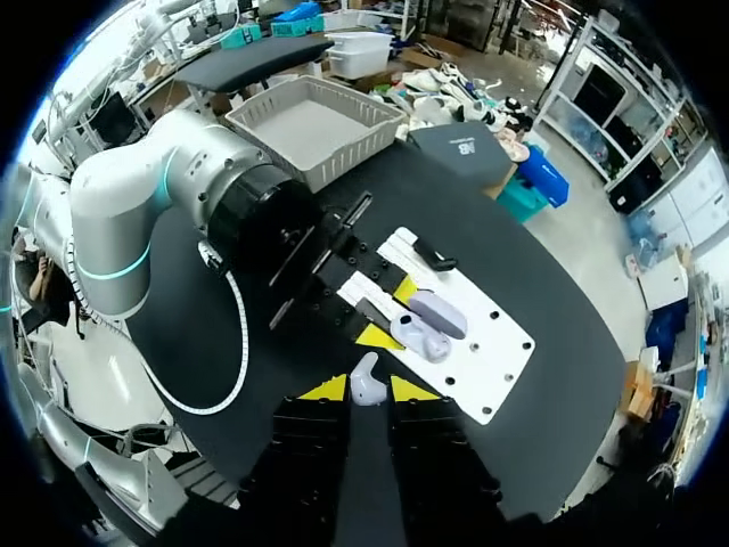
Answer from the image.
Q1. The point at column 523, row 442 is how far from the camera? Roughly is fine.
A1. 0.28m

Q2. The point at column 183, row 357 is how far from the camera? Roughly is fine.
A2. 0.30m

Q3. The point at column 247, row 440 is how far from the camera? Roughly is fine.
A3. 0.27m

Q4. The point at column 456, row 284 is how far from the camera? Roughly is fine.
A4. 0.34m

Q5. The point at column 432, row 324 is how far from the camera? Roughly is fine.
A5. 0.16m

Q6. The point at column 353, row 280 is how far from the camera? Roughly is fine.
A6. 0.34m

